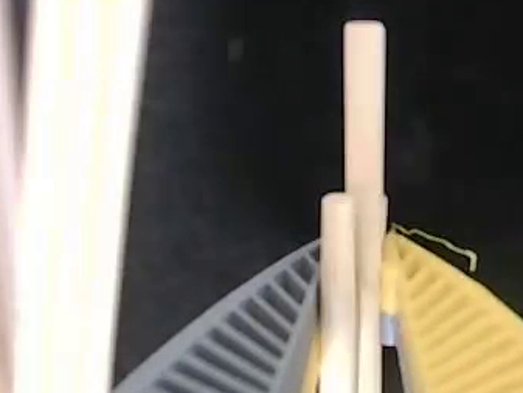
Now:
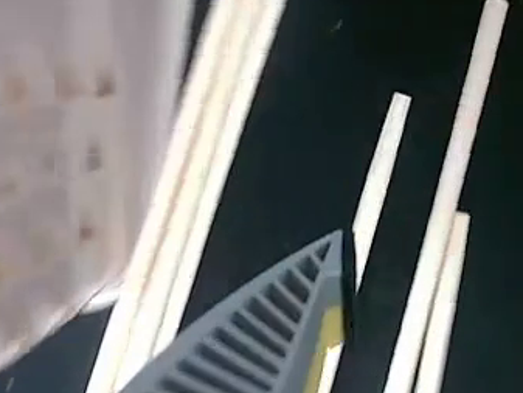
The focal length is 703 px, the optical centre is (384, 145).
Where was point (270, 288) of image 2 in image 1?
on the gripper
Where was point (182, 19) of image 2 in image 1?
out of view
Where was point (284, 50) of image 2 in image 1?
[150, 94]
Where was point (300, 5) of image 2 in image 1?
[160, 27]
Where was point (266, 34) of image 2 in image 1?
[120, 75]
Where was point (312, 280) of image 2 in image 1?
on the gripper
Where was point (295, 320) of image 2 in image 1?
on the gripper
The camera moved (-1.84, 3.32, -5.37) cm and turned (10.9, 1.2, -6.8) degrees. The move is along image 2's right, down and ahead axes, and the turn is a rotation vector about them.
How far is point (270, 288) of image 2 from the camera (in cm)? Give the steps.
In image 1: it moves with the camera, so can't triangulate
Depth by eye ≈ 11.3 cm
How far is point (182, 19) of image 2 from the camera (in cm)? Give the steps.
In image 1: out of view, so can't triangulate
Depth by eye ≈ 17.7 cm
